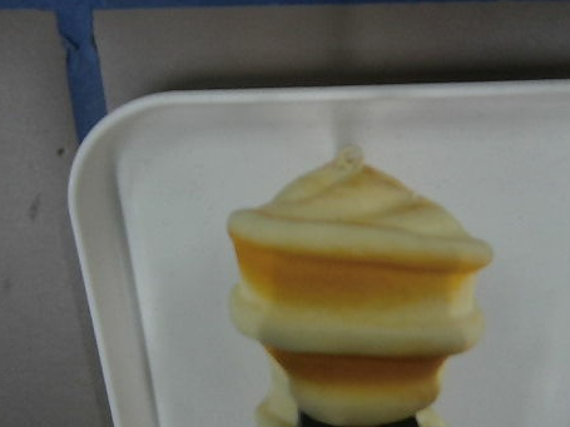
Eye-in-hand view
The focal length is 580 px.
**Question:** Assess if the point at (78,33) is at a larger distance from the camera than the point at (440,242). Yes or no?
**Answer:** yes

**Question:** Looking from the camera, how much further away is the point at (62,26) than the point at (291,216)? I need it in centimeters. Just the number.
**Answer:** 4.0

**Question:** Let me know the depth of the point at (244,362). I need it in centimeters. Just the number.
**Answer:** 20.1

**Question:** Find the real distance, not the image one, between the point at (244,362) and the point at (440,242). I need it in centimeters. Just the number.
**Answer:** 10.4

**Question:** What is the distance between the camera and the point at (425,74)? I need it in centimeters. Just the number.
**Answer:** 16.1

